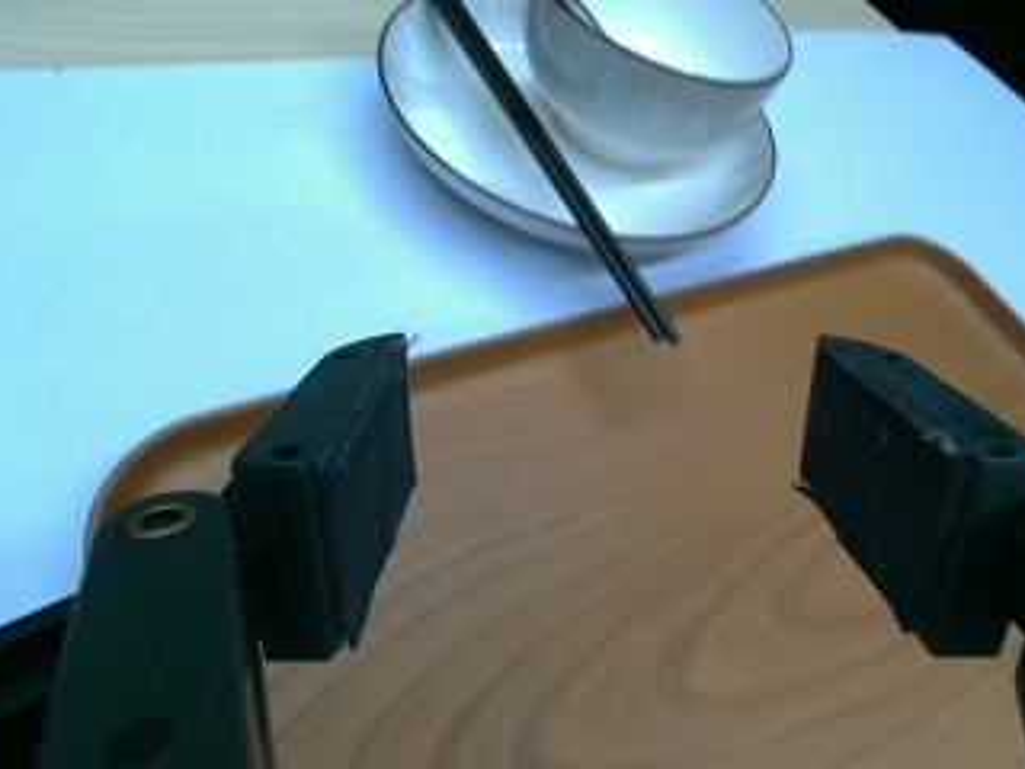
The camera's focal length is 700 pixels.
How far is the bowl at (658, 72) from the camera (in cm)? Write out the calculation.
Actual size ≈ 9.4 cm
Edges: (539, 81), (779, 81)
Apparent size = 779 − 539 = 240 px
Distance = focal length × actual size ÷ apparent size = 700 × 9.4 ÷ 240 = 27.4 cm
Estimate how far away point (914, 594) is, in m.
0.08
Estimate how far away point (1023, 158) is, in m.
0.45
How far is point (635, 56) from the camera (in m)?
0.25
